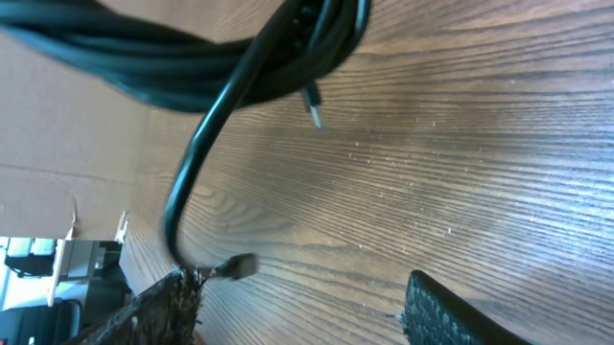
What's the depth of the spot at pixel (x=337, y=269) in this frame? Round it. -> about 25 cm
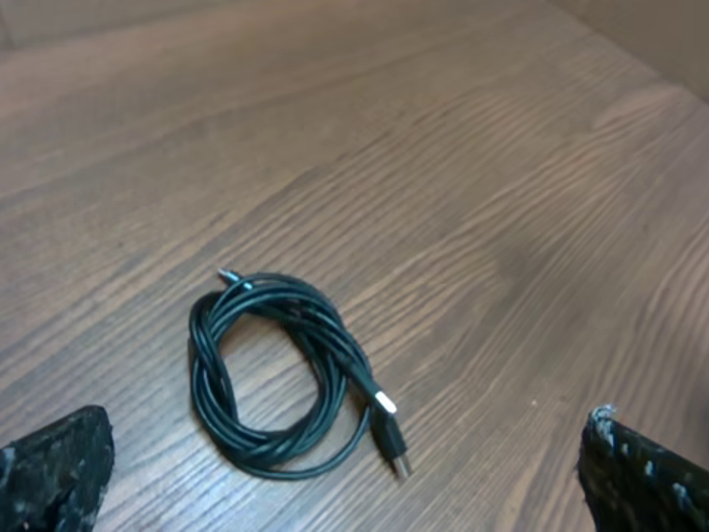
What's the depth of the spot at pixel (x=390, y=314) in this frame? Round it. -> about 36 cm
